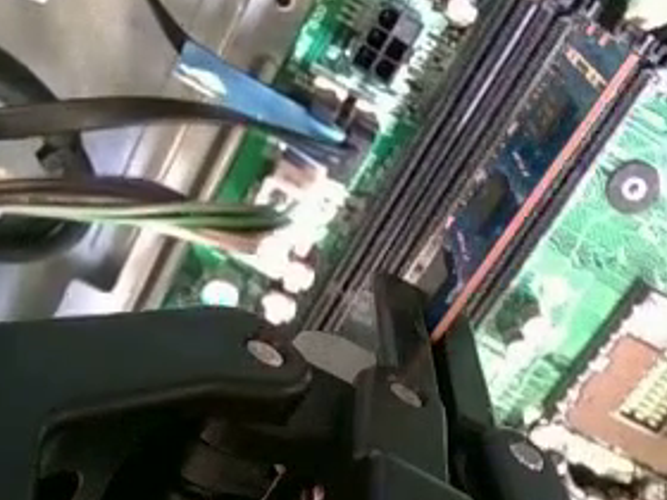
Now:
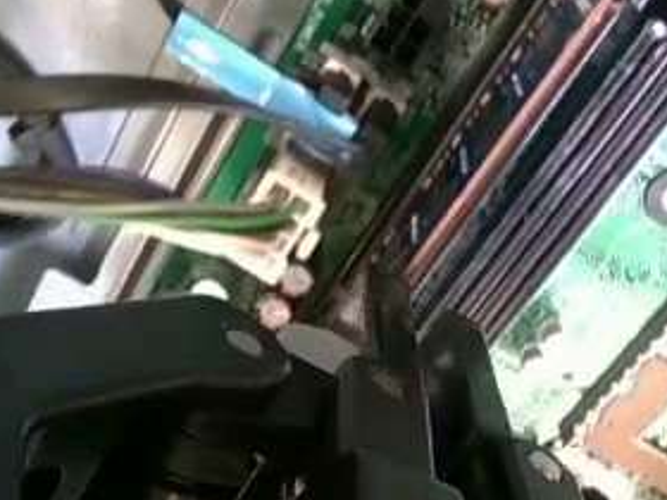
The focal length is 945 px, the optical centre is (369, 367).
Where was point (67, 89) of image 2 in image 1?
[88, 111]
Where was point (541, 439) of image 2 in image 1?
[527, 418]
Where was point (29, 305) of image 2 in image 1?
[55, 312]
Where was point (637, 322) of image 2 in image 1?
[608, 304]
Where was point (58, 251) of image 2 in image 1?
[80, 264]
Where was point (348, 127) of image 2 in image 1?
[337, 135]
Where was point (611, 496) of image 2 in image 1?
[595, 468]
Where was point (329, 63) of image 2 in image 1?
[318, 80]
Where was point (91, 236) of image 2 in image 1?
[111, 246]
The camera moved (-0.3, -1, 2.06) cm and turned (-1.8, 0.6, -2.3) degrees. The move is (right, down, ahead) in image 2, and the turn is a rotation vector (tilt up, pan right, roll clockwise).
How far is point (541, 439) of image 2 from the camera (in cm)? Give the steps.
Match in image 1: (527, 418)
Lens distortion: small
Corrected for the turn = (527, 418) rotated by (1.8, -0.6, 2.3) degrees = (515, 394)
Disparity in y = 394 - 439 = -45 px
Pixels from centre = 394 - 367 = 27 px
Depth = (focal length × move down - pixels from centre × move ahead) / disparity = (945 × (-1) - 27 × 2.06) / (-45) = (-945 - 55.62) / (-45) = -1000.62 / (-45) = 22.2 cm
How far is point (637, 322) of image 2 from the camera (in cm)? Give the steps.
Match in image 1: (608, 304)
Lens distortion: small
Corrected for the turn = (608, 304) rotated by (1.8, -0.6, 2.3) degrees = (601, 284)
Disparity in y = 284 - 322 = -38 px
Pixels from centre = 284 - 367 = -83 px
Depth = (focal length × move down - pixels from centre × move ahead) / disparity = (945 × (-1) - (-83) × 2.06) / (-38) = (-945 - (-170.98)) / (-38) = -774.02 / (-38) = 20.4 cm
